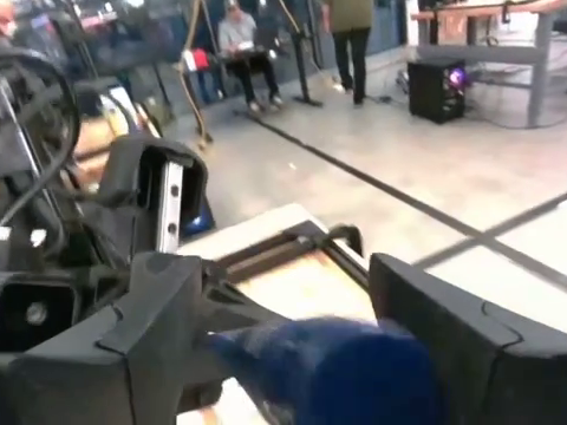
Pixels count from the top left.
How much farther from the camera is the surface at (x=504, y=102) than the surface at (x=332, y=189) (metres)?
Approximately 0.68 m.
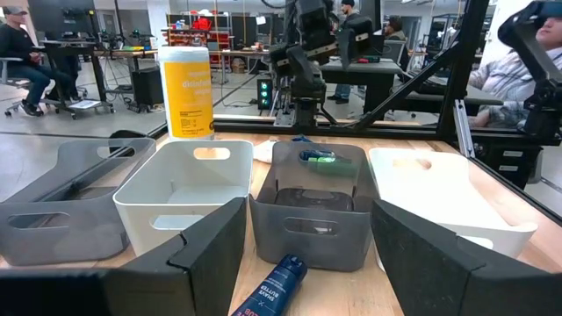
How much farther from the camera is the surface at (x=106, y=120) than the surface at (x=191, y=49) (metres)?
Approximately 2.59 m.
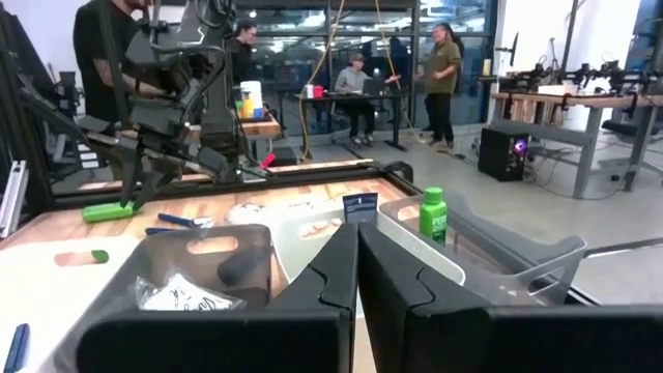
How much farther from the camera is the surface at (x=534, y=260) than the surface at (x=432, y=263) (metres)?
Approximately 0.07 m.
